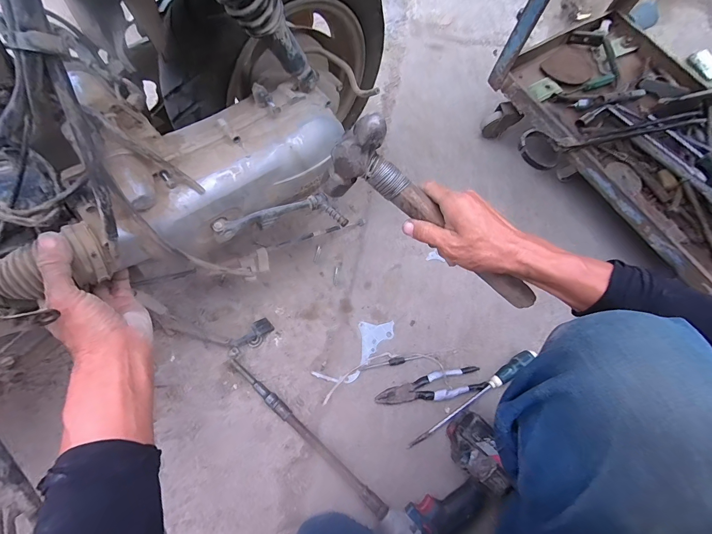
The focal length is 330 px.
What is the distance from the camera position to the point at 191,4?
0.371 meters

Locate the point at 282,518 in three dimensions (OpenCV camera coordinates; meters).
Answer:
(-0.118, 0.405, 0.527)

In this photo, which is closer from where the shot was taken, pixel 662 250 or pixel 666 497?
pixel 666 497

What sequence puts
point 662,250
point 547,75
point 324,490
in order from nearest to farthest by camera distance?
1. point 324,490
2. point 662,250
3. point 547,75

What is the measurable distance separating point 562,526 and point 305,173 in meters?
0.455

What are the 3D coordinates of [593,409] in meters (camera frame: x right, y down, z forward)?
(0.163, 0.098, 0.225)

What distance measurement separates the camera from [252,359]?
24.19 inches

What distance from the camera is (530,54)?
0.725m

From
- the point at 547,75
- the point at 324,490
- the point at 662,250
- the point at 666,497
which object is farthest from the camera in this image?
the point at 547,75

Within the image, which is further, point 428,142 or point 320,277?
point 428,142

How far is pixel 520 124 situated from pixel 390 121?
11.43 inches

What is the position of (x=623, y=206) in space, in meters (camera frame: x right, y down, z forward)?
(0.513, -0.116, 0.629)

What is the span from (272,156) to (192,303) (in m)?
0.380

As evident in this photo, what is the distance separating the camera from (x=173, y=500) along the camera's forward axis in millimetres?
529

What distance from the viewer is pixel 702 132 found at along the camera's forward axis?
696 mm

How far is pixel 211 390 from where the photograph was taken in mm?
598

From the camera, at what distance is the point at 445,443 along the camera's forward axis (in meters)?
0.577

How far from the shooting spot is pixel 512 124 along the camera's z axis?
0.747 m

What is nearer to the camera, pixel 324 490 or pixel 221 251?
pixel 324 490

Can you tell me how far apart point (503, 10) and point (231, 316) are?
43.06 inches

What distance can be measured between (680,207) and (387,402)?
677mm

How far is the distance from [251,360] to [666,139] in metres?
0.961

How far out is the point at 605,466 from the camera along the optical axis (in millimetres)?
227
